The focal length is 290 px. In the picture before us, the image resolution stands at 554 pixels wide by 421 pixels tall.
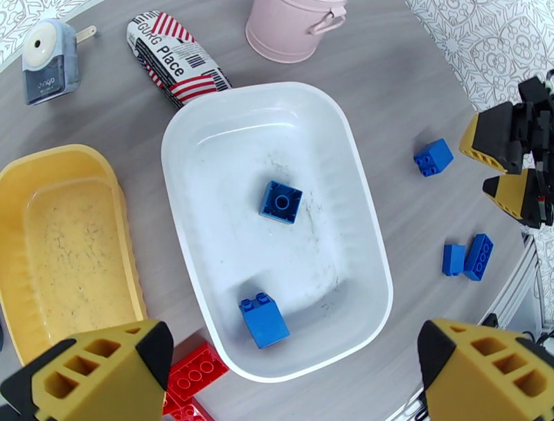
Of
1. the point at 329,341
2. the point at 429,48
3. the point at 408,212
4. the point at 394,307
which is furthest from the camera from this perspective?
the point at 429,48

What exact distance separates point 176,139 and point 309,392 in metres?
0.294

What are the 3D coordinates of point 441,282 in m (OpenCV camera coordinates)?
(0.212, 0.107, 0.347)

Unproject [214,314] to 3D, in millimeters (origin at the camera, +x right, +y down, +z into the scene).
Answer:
(-69, 105, 258)

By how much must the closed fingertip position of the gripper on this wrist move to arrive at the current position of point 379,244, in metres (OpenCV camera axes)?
(0.079, -0.013, 0.155)

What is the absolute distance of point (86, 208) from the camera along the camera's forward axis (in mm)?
233

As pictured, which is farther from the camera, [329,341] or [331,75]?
[331,75]

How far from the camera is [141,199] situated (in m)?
0.256

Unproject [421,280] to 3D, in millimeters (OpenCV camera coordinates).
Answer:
(173, 99, 336)

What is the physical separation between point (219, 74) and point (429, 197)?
0.976ft

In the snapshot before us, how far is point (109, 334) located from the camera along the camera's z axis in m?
0.071

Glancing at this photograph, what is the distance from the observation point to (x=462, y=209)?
0.375 meters

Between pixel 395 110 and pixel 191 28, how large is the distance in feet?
0.930

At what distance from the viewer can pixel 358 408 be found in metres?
0.290

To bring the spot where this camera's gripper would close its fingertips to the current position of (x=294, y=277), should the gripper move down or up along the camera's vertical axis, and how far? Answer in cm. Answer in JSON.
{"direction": "down", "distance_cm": 2.5}

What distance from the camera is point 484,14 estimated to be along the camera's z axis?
12.98 inches

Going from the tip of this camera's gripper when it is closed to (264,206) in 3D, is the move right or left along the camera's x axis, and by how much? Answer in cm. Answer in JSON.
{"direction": "left", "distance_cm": 2.2}

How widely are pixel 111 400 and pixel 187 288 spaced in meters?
0.215

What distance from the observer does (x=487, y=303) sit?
1.241 ft

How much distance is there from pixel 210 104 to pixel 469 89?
0.507 metres

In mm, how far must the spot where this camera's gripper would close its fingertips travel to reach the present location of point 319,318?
208

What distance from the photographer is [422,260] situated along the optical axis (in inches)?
13.39

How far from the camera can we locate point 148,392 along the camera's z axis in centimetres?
7.0

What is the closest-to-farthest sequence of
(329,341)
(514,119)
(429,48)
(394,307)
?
(514,119) → (329,341) → (394,307) → (429,48)

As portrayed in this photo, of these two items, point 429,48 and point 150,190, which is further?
point 429,48

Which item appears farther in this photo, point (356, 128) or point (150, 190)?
point (356, 128)

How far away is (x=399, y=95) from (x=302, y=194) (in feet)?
0.683
